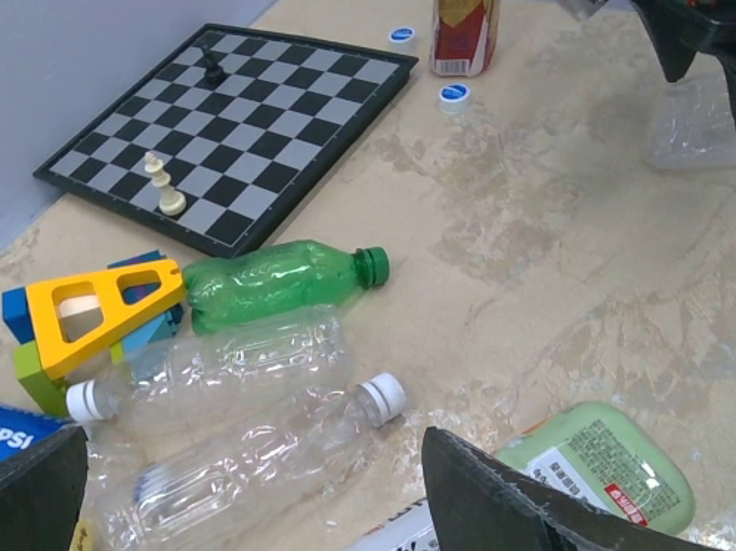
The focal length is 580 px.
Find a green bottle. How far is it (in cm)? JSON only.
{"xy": [283, 276], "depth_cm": 43.4}
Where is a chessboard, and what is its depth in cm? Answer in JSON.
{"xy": [247, 144], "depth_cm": 58.3}
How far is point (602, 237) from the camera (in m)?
0.452
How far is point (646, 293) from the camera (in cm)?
41.7
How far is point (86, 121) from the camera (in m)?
0.679
